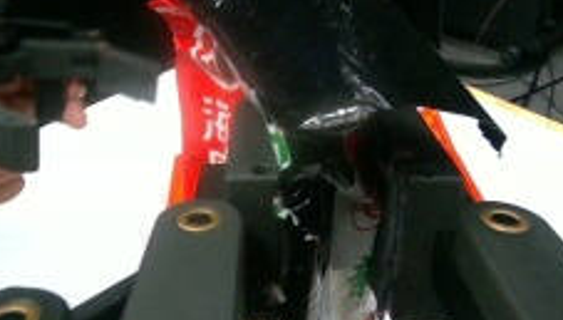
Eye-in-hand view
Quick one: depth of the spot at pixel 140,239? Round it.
approx. 0.46 m
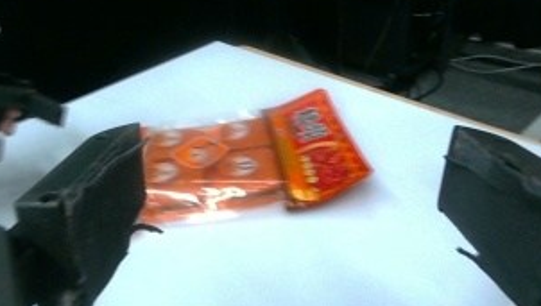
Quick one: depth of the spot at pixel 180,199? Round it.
approx. 0.37 m
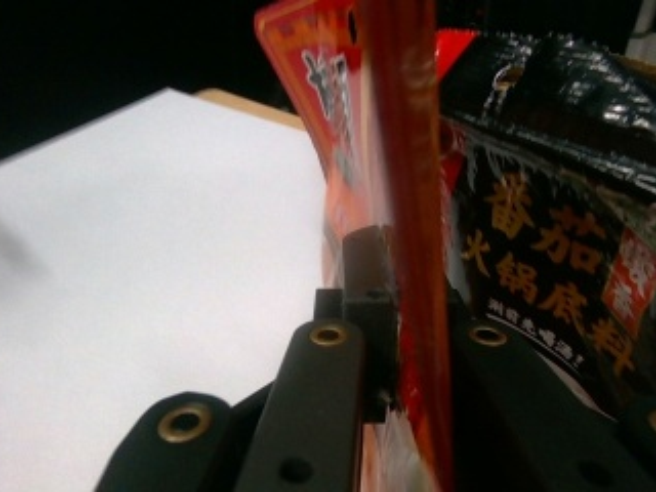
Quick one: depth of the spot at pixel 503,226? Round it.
approx. 0.15 m
